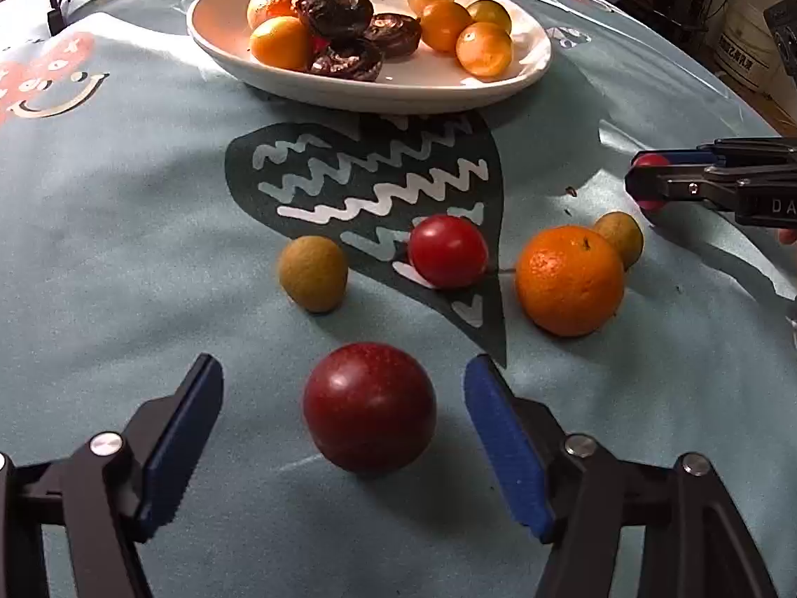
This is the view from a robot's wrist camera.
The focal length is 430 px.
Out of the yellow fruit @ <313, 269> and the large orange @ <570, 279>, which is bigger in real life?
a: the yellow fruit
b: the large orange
b
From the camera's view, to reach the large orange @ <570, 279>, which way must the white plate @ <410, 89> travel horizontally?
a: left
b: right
b
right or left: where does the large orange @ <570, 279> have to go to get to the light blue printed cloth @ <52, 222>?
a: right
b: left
b
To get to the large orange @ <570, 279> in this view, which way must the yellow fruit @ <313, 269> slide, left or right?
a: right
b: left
a
